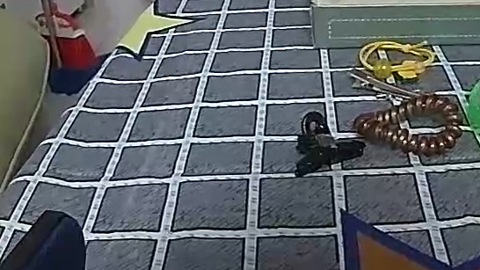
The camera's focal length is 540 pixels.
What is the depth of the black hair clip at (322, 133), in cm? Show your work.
Real size ≈ 3.1 cm
Edges: (315, 111), (332, 165)
Apparent size = √((332 − 315)² + (165 − 111)²) = 57 px
Distance from the camera = focal length × real size ÷ apparent size = 540 × 3.1 ÷ 57 = 29.4 cm
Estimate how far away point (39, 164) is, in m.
0.29
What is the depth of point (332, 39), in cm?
41.2
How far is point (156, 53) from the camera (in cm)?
42.7
